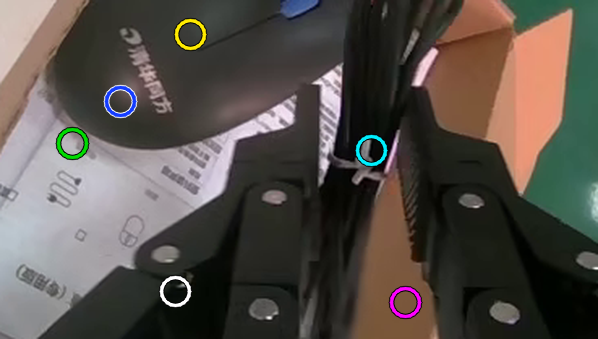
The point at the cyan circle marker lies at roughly 0.142 meters from the camera.
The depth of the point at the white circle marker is 0.096 meters.
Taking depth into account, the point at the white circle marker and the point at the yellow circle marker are 0.137 meters apart.
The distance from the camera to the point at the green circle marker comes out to 0.241 meters.
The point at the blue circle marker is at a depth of 0.219 meters.
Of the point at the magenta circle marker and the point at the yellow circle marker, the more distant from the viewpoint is the point at the magenta circle marker.
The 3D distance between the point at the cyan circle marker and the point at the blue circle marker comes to 0.106 meters.
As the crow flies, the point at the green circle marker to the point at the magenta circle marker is 0.143 meters.
